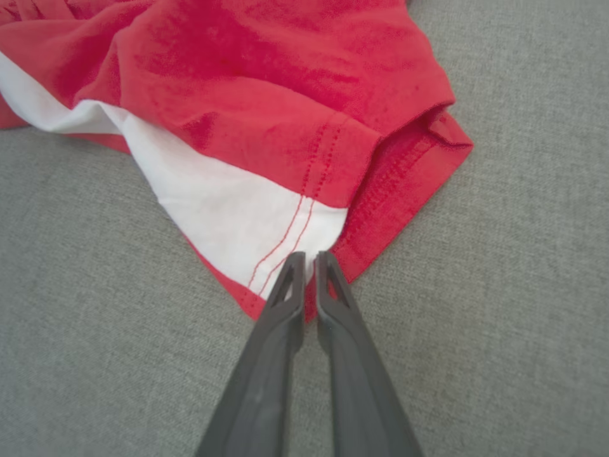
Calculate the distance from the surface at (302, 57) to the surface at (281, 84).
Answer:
1.3 centimetres
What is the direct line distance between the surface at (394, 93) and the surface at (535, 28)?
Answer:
9.4 centimetres
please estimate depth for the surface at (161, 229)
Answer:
13.1 centimetres
